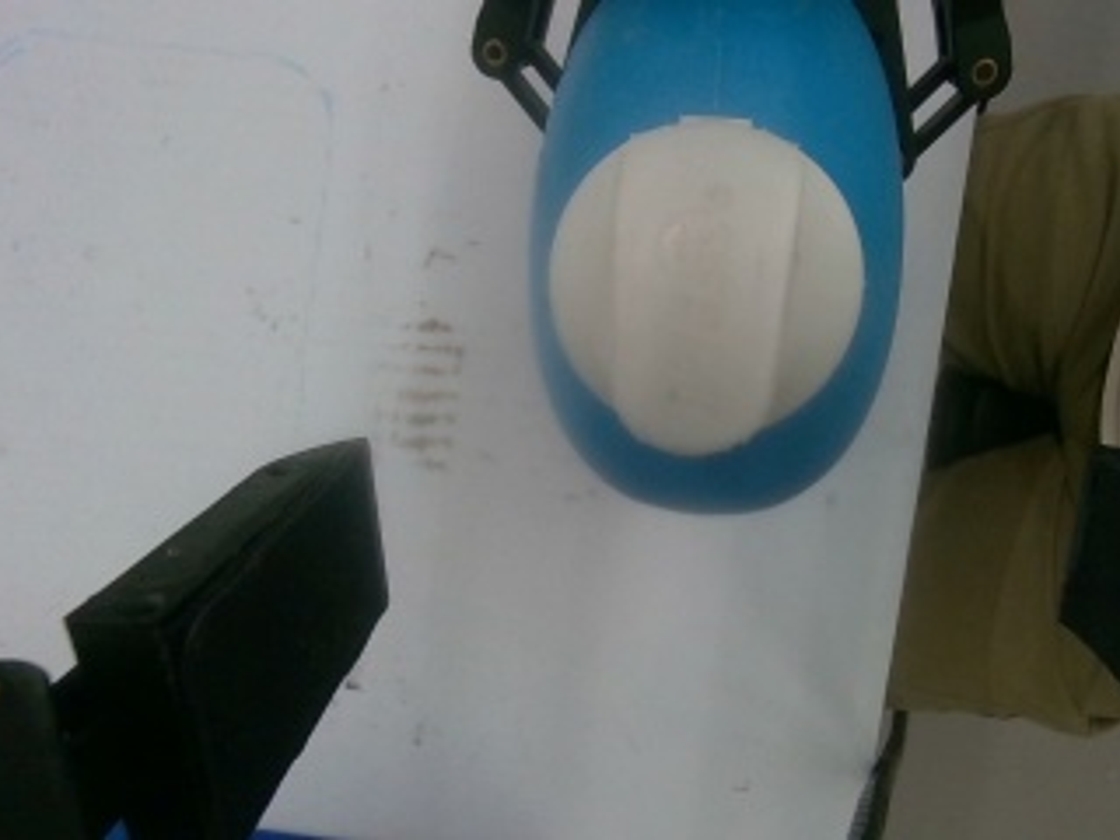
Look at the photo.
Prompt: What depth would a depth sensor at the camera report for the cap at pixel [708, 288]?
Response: 2.9 in

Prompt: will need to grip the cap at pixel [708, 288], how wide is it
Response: 1.3 in

